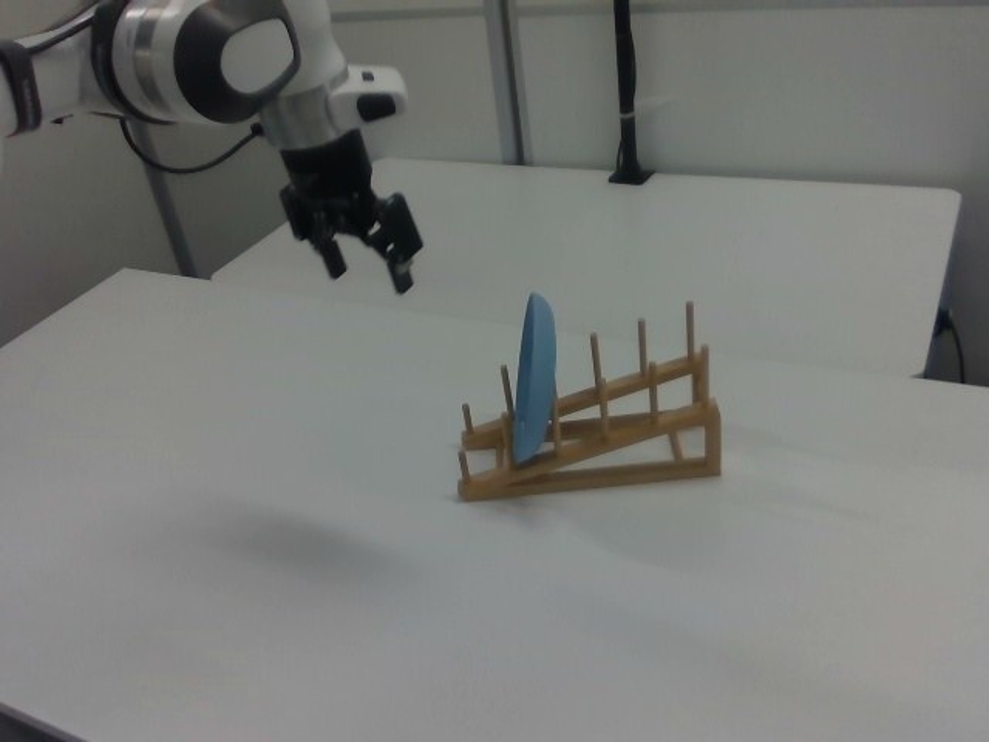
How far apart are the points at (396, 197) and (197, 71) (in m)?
0.223
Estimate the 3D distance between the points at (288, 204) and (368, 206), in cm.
10.6
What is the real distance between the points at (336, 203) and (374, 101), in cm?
11.3
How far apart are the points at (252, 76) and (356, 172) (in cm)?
15.5
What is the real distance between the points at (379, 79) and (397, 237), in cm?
13.8
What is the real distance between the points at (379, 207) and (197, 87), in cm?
20.3
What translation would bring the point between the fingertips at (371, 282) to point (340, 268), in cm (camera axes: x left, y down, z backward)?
3.5, -1.7, -2.3
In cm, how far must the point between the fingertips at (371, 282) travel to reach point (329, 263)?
4.9
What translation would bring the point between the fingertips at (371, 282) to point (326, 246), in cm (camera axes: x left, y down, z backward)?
4.5, -3.6, -0.1
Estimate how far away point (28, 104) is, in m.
0.691
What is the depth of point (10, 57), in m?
0.677
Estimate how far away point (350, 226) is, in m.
0.876
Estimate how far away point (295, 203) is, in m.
0.919
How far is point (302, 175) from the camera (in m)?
0.837
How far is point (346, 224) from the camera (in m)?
0.875
